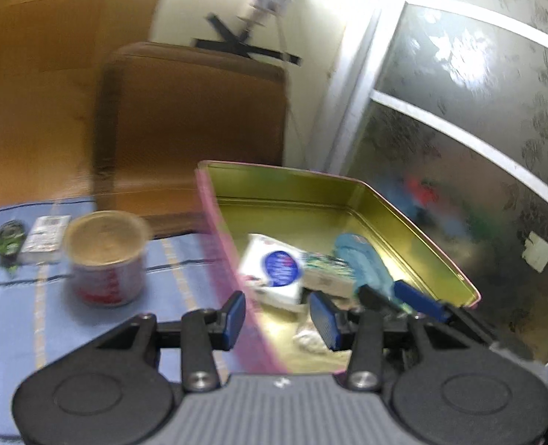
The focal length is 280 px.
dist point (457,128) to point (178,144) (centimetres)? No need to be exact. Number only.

50

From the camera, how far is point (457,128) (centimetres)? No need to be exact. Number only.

41

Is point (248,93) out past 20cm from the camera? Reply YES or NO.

YES

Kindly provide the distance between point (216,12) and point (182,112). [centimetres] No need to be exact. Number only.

19

